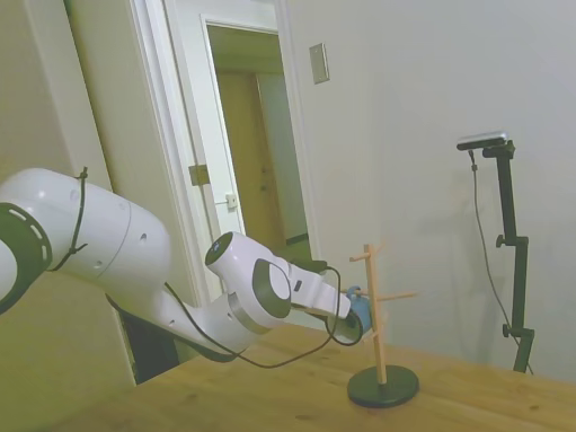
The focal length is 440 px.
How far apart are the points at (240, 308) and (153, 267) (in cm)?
16.9
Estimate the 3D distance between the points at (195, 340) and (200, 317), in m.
0.037
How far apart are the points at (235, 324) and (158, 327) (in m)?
0.111
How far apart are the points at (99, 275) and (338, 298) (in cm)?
40.7
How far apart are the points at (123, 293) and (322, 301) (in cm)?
33.8
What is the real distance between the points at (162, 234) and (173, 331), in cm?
18.3
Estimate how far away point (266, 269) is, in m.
0.713
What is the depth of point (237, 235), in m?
0.736
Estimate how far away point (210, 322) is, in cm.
70.8
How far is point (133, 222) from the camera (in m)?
0.520
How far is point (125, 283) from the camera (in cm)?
53.7
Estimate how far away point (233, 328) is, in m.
0.695
